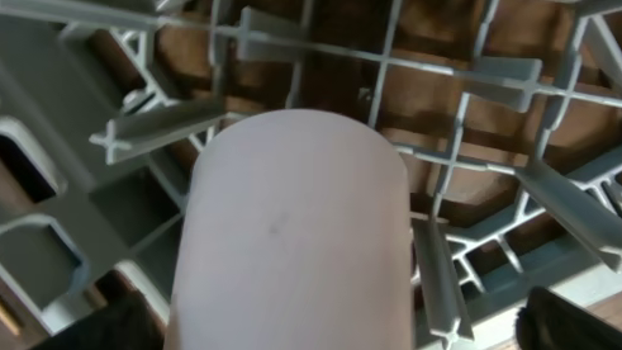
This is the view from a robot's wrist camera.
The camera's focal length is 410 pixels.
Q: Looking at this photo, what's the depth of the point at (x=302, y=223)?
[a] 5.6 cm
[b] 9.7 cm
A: b
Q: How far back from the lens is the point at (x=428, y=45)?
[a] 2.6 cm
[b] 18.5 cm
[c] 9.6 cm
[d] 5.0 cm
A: b
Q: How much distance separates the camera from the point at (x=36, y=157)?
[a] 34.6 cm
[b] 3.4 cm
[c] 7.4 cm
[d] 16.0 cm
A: d
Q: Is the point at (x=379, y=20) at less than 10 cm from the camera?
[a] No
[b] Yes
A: a
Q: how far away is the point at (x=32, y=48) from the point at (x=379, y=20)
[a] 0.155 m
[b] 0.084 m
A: a
